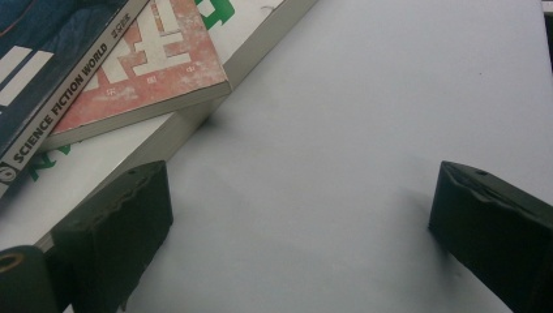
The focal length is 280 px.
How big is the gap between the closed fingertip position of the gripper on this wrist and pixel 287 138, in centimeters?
1.4

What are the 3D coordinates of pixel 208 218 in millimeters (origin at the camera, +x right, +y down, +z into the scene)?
(-24, 22, 98)

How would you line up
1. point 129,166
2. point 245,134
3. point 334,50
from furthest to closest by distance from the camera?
point 334,50 → point 245,134 → point 129,166

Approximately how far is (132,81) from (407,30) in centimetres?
13.1

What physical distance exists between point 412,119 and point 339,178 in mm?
43

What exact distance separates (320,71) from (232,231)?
8.1 cm

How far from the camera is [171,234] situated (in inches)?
3.76

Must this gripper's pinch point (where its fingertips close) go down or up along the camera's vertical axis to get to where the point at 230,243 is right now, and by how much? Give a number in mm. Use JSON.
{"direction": "down", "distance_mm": 23}

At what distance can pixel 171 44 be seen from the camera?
0.336ft

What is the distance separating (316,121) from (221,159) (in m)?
0.042

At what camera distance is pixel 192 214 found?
3.89 inches

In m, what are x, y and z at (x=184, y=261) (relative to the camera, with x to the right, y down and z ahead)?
(-0.030, 0.034, 0.092)

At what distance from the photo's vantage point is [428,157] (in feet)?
0.362

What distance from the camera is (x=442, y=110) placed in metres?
0.121

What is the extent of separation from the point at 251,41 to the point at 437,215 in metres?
0.093

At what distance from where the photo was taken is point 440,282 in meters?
0.090

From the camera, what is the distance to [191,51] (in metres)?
0.101

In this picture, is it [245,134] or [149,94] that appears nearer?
[149,94]

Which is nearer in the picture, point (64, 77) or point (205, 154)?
point (64, 77)

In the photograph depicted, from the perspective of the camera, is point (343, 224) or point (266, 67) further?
point (266, 67)

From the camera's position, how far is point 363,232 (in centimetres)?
9.7

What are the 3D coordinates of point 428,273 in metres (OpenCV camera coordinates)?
(0.049, 0.038, 0.091)

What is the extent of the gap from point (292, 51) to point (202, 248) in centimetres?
9.6

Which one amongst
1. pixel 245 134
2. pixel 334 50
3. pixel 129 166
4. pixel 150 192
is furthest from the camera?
pixel 334 50

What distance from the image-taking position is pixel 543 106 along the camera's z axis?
0.402 ft

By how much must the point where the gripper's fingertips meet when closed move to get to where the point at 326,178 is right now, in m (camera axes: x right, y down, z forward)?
(0.010, 0.002, -0.007)

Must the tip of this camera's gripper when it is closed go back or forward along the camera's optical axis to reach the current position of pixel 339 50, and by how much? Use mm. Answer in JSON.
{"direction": "forward", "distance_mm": 24}
